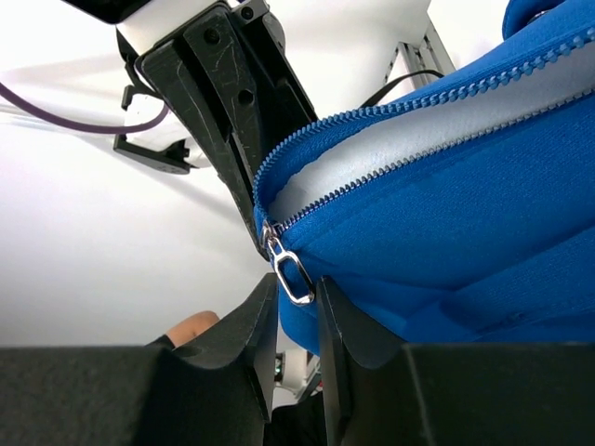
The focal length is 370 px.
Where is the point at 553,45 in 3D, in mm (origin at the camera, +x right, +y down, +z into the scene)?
(71, -52, 103)

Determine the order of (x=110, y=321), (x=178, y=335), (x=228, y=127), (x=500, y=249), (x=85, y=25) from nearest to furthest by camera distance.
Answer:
(x=500, y=249) < (x=228, y=127) < (x=85, y=25) < (x=178, y=335) < (x=110, y=321)

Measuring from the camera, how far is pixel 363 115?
124 mm

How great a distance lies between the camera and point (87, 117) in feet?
2.908

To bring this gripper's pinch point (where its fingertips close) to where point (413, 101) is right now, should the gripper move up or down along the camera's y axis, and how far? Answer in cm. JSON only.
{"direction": "up", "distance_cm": 6.2}

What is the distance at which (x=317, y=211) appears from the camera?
13.8 cm

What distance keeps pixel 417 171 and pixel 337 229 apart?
1.37 inches

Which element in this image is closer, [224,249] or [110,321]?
[224,249]

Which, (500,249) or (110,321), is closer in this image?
(500,249)

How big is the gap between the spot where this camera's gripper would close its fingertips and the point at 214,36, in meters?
0.127

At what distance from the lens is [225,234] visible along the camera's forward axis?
123.7 centimetres

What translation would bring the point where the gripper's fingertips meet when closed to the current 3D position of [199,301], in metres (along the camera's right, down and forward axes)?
(-0.431, 0.285, 1.361)

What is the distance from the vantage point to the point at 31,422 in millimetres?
29

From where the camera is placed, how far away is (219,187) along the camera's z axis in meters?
1.089

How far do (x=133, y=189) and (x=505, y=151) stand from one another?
1116 mm

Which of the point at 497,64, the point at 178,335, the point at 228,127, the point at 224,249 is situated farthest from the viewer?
the point at 224,249

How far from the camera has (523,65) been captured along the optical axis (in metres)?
0.106

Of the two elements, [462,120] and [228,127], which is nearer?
[462,120]

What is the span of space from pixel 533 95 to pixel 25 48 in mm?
986

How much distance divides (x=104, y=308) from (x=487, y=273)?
5.543 feet

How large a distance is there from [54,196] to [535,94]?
1269 millimetres

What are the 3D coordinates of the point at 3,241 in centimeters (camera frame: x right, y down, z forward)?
(-101.0, 4.6, 121.3)

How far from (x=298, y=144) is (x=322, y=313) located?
63mm

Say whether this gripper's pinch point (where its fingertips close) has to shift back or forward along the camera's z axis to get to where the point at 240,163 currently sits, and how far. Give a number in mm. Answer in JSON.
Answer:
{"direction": "forward", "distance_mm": 43}

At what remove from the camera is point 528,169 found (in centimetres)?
11.9

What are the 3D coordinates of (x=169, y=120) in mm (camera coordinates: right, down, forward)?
(-165, -131, 446)

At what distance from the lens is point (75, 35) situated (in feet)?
2.442
